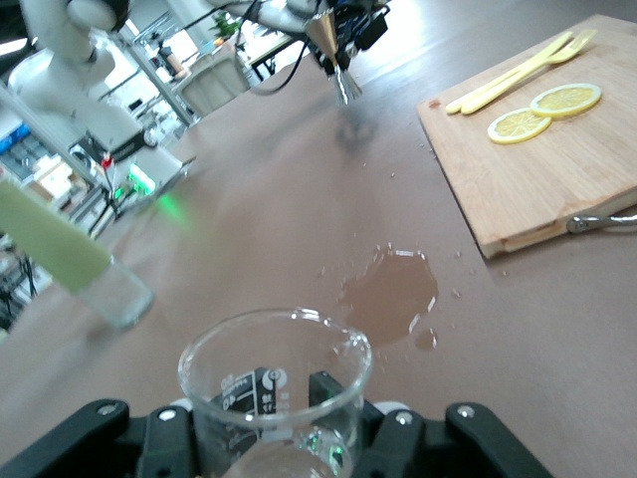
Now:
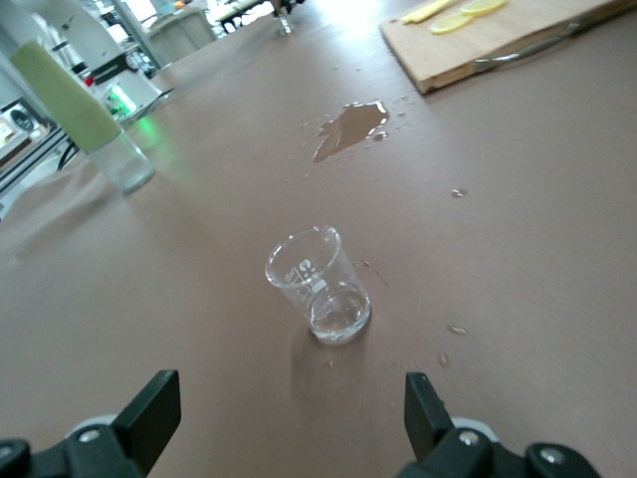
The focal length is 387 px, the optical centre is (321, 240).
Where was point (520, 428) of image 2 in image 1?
out of view
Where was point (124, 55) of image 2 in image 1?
[142, 132]
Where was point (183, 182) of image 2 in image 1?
[177, 335]
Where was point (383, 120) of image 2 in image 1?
[431, 303]
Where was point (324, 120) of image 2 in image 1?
[349, 272]
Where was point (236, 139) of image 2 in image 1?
[242, 271]
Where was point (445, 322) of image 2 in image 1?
out of view
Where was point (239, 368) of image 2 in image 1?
out of view
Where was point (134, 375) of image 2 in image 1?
out of view
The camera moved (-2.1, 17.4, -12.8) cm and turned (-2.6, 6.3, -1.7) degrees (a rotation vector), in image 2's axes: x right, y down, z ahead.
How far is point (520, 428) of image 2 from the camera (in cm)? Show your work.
Match in image 1: out of view, so can't triangulate
Depth: about 16.9 cm
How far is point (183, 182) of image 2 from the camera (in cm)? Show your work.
Match in image 1: (177, 335)
Lens distortion: small
With the camera's turn undone = (177, 335) rotated by (2.6, -6.3, 1.7) degrees = (125, 316)
Disparity in y = 316 - 182 = 134 px
Pixels from centre = 316 - 240 = 76 px
Depth = (focal length * move down - pixels from centre * move ahead) / disparity = (387 * 17.4 - 76 * (-12.8)) / 134 = (6733.8 - (-972.8)) / 134 = 7706.6 / 134 = 57.5 cm
